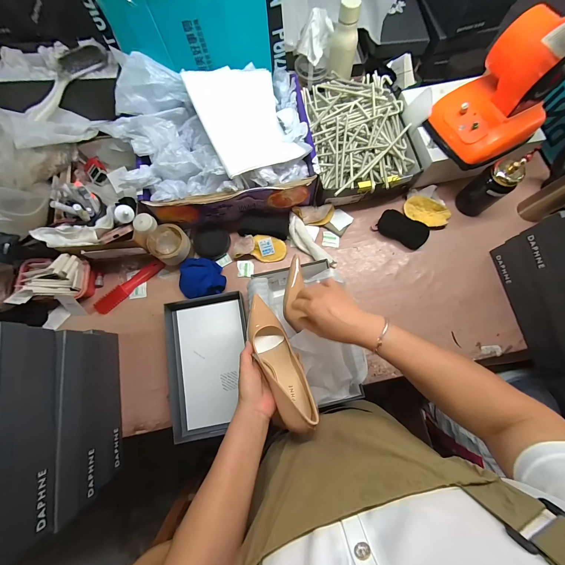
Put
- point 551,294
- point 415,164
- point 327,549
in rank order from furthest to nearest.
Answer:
point 415,164 → point 551,294 → point 327,549

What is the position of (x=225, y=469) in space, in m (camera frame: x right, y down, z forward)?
(-0.077, 0.250, 0.348)

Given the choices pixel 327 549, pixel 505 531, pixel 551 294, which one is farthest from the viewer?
pixel 551 294

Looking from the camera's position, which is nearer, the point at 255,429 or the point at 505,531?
the point at 505,531

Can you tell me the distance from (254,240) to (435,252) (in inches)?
18.50

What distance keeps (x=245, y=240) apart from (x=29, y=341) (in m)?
0.444

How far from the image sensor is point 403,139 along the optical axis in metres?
0.664

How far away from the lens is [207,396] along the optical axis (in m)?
0.599

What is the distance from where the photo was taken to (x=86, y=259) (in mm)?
627

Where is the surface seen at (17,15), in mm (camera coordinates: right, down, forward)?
(-608, -613, 598)

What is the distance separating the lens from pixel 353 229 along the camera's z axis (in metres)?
0.701

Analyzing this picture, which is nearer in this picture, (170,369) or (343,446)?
(343,446)

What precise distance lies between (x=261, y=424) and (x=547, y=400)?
80.6 cm

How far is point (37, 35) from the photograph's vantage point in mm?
620

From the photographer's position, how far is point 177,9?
0.489 meters

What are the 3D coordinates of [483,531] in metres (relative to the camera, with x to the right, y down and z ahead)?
(0.141, 0.174, 0.182)

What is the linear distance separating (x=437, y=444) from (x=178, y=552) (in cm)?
80.3

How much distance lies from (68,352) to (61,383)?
0.050 meters

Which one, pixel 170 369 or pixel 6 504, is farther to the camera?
pixel 170 369

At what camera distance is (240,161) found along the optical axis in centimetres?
54.9

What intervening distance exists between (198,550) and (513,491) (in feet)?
1.049

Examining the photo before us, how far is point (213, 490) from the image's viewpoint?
1.095 ft

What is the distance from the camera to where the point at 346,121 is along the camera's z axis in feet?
2.075
